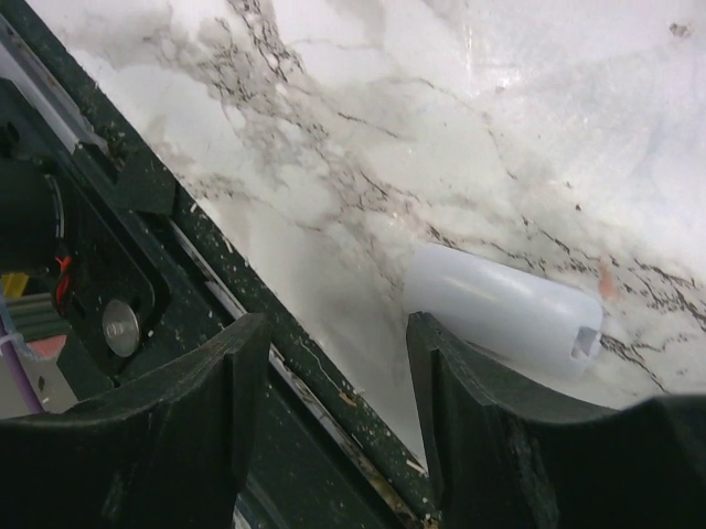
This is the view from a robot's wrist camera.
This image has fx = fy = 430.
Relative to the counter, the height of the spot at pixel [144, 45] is 0 centimeters.
